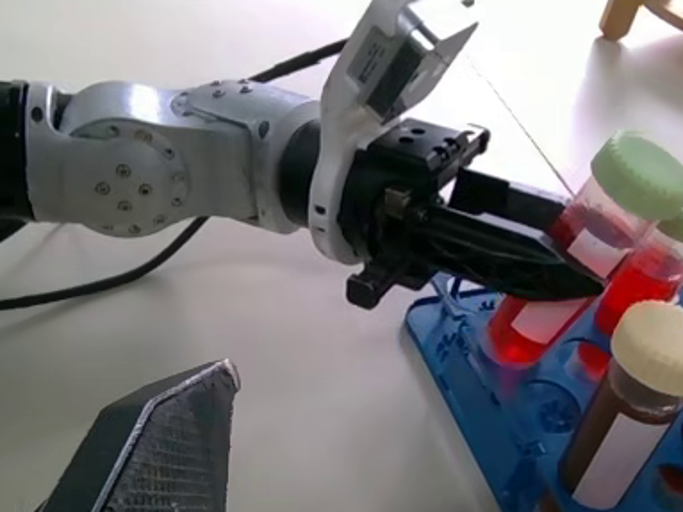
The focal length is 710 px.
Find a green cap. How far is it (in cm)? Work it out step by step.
Pixel: (637, 173)
Edge pixels: (601, 147), (682, 208)
Size in the image = sqrt((682 - 601)^2 + (208 - 147)^2) = 101 px
Physical size: about 3.6 cm
Distance = focal length * physical size / size in the image = 710 * 3.6 / 101 = 25.3 cm
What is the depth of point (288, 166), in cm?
27.7
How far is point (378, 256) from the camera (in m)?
0.28
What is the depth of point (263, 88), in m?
0.29
